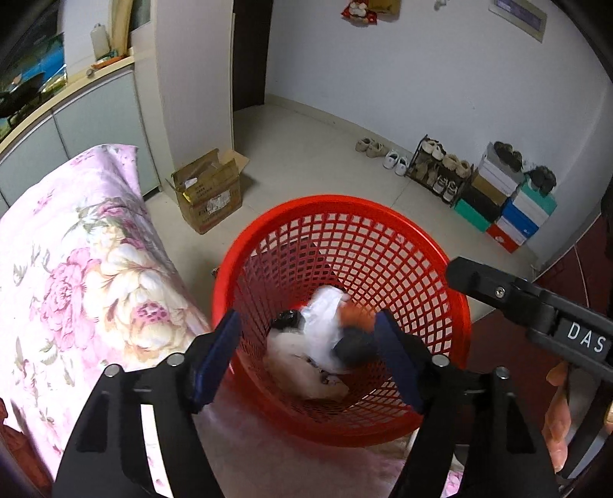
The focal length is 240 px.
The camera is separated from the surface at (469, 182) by 47.2 inches.
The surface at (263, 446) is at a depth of 3.6 inches.
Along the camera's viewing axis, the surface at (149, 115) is 26.5 inches out.
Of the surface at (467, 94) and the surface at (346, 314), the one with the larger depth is the surface at (467, 94).
